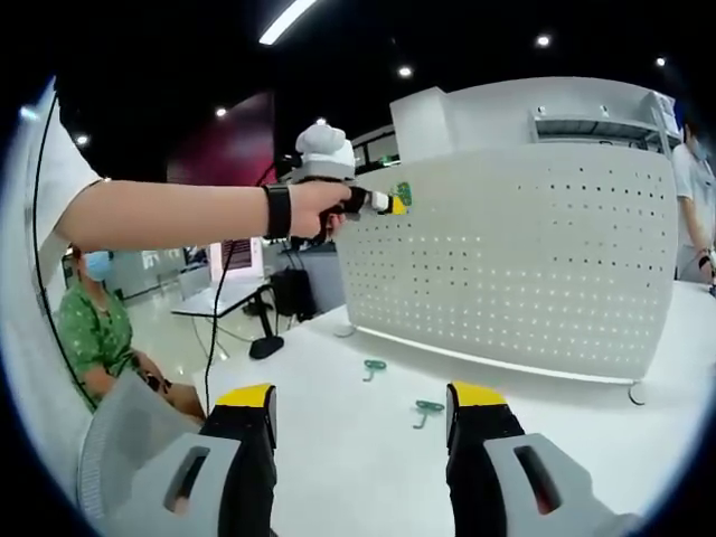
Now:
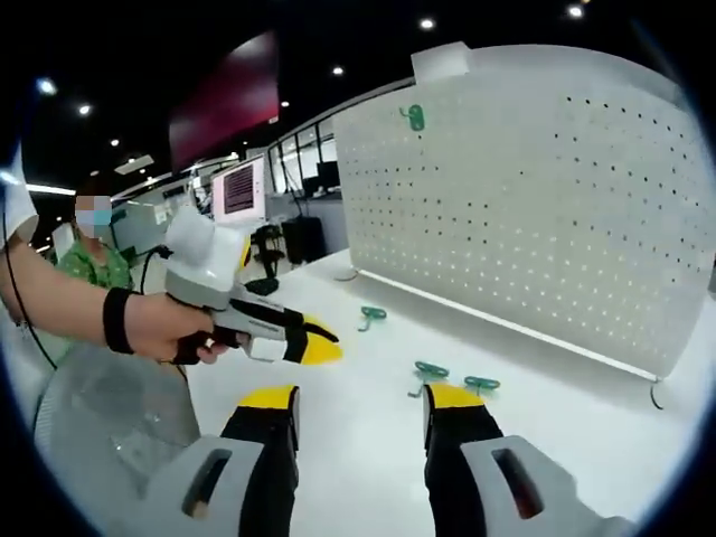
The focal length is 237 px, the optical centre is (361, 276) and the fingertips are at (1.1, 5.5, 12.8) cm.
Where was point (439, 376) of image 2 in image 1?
[437, 411]
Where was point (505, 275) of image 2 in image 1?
[495, 314]
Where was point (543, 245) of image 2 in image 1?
[529, 281]
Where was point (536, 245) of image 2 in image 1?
[523, 282]
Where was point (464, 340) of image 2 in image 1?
[458, 379]
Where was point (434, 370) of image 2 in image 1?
[432, 406]
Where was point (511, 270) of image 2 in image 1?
[504, 306]
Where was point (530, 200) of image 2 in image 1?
[513, 245]
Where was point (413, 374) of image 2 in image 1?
[414, 411]
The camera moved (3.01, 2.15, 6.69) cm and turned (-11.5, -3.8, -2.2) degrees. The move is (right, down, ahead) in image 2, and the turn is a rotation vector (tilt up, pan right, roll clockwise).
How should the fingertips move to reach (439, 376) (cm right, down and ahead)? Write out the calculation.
Same point in image 1: (437, 411)
Lens distortion: too large to triangulate
Estimated depth ≈ 26.0 cm
Right of the camera ≈ 9.5 cm
Down from the camera ≈ 12.1 cm
Offset = (right, down, depth) − fingertips = (9.5, 12.1, 26.0) − (1.1, 5.5, 12.8) = (8.4, 6.6, 13.2) cm
Would closing now pinch that exact spot? no
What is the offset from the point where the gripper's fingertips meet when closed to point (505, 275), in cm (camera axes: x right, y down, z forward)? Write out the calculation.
Same point in image 1: (495, 314)
Lens distortion: too large to triangulate
Estimated depth ≈ 29.6 cm
Right of the camera ≈ 20.6 cm
Down from the camera ≈ -0.2 cm
Offset = (right, down, depth) − fingertips = (20.6, -0.2, 29.6) − (1.1, 5.5, 12.8) = (19.5, -5.7, 16.8) cm
Would closing now pinch that exact spot? no
